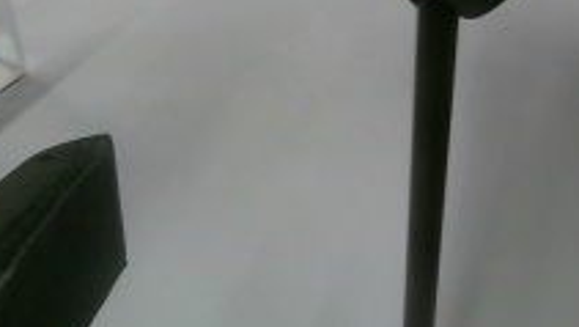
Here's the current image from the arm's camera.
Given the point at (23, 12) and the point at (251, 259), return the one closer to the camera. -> The point at (251, 259) is nearer the lens.
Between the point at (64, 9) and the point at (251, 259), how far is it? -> approx 0.199 meters
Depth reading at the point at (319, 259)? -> Estimated at 0.228 meters.
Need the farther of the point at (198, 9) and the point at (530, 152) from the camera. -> The point at (198, 9), I'd say.
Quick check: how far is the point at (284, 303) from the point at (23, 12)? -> Just about 0.229 meters.
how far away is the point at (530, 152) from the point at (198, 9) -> Roughly 0.201 meters in a straight line.
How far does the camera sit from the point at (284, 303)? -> Approximately 0.213 meters.
